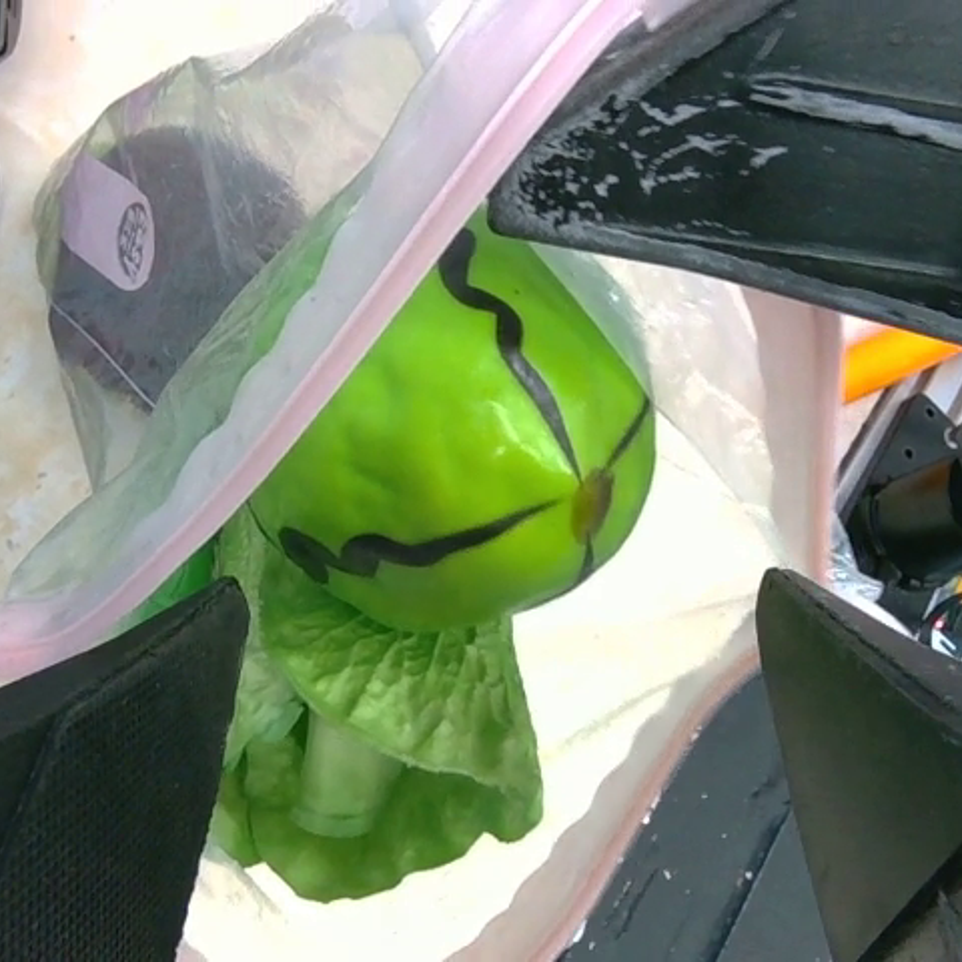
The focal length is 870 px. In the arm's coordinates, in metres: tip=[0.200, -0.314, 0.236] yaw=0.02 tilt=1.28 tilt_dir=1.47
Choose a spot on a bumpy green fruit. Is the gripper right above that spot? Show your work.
Bumpy green fruit: at (453, 496)
Spot straight below the gripper: (507, 593)
Error right in the image ≈ -0.017 m
Error up in the image ≈ 0.009 m
Image right, in the arm's axes = (cos(yaw), sin(yaw)) = (cos(0.02), sin(0.02)) = (1.000, 0.020)
Image up, in the arm's axes = (-sin(yaw), cos(yaw)) = (-0.020, 1.000)
Move = error right · image right + error up · image up = -0.017 · (1.000, 0.020) + 0.009 · (-0.020, 1.000) = (-0.017, 0.009) m
New position = tip + move = (0.200, -0.314) + (-0.017, 0.009) = (0.183, -0.305) m
Distance to move = √((-0.017)² + 0.009²) = 0.019 m
Lined up (within 0.02 m)? 0.019 < 0.02, so yes
